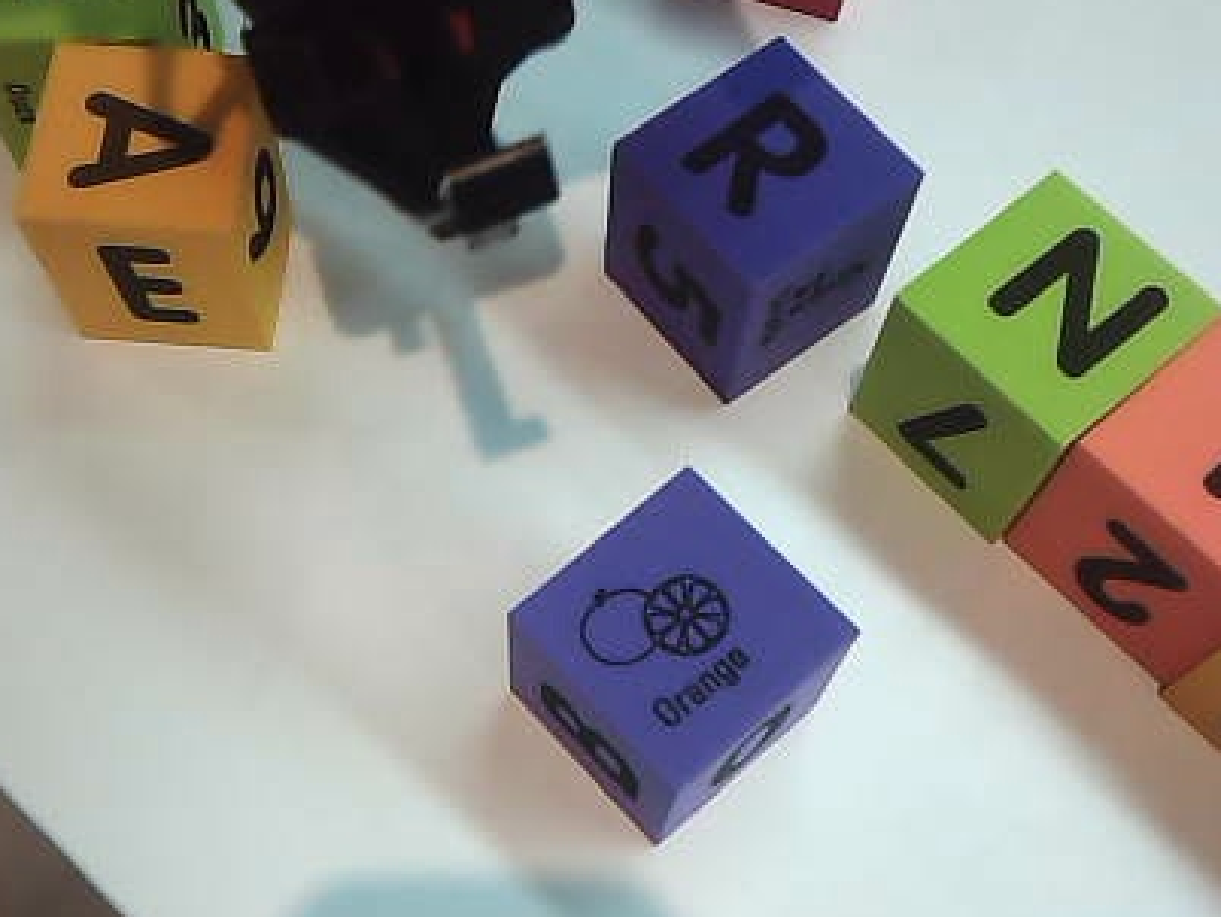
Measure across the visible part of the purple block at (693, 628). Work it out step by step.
Real span ≈ 6.4 cm
Endpoints: (568, 746), (776, 551)
Span in the image = sqrt((776 - 568)^2 + (746 - 551)^2) = 285 px
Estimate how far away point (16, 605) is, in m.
0.341
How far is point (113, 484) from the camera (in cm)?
35.1
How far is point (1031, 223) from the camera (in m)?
0.311
